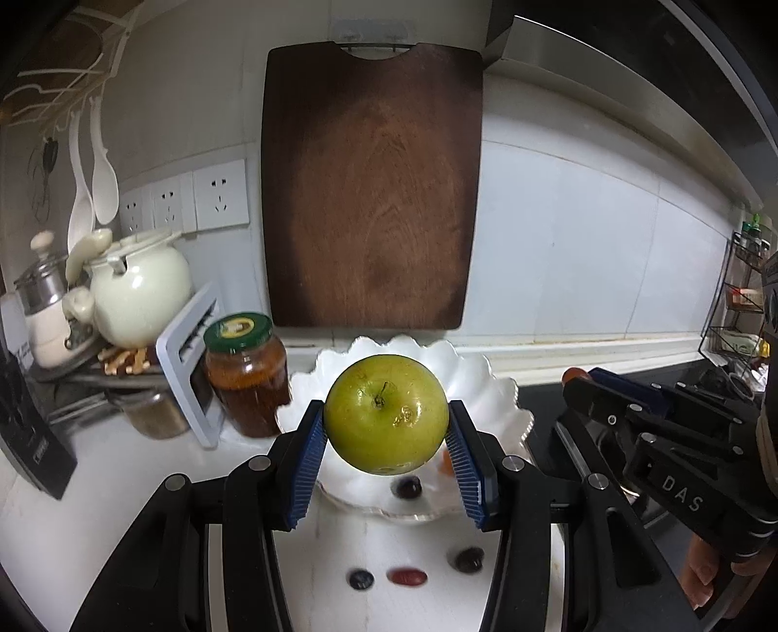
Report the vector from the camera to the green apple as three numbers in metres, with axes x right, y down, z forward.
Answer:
(0.001, 0.026, 0.098)
